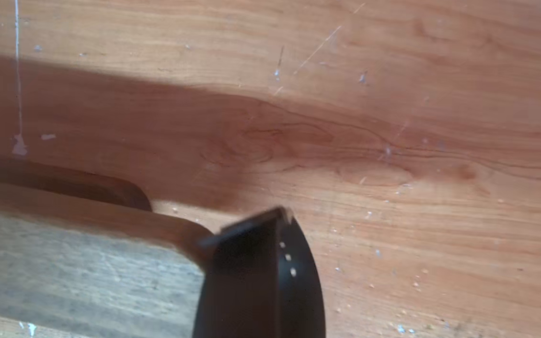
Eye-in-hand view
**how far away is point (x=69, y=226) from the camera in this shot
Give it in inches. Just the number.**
4.6

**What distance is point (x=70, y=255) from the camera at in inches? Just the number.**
4.6

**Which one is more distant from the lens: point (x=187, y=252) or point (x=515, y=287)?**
point (x=515, y=287)

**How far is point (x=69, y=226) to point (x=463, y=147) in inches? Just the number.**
7.8

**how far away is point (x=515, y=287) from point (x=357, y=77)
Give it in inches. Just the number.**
5.8

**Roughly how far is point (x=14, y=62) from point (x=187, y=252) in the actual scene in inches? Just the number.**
7.4

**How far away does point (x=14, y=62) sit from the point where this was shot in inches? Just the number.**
8.3

